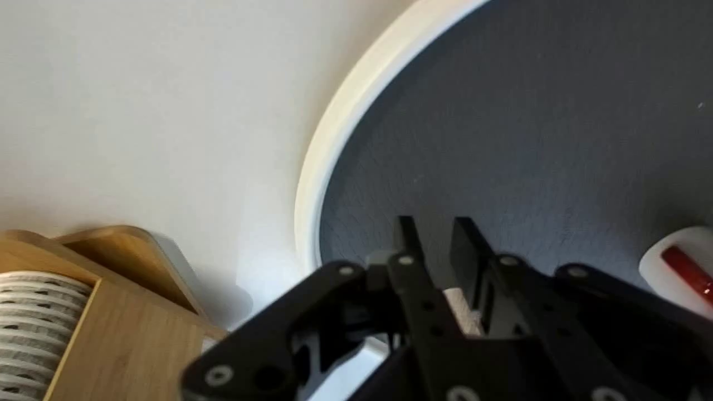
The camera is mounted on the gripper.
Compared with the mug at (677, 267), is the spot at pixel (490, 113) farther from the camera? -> no
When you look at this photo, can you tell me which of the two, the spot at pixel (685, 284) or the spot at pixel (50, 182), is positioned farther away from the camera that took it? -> It's the spot at pixel (685, 284).
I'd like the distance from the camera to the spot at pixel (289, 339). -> Its depth is about 3.6 in.
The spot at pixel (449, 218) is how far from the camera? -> 13.2 in, roughly.
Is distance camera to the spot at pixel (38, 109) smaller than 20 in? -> yes
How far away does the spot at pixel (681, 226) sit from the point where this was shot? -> 14.6 in, roughly.
